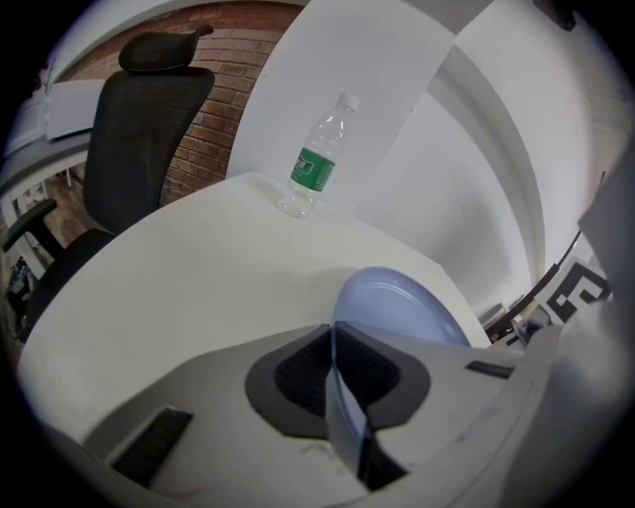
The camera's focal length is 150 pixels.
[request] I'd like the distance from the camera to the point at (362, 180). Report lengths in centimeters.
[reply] It's roughly 38.9 centimetres from the lens.
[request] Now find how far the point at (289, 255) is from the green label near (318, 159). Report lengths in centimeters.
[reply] Approximately 16.0 centimetres.
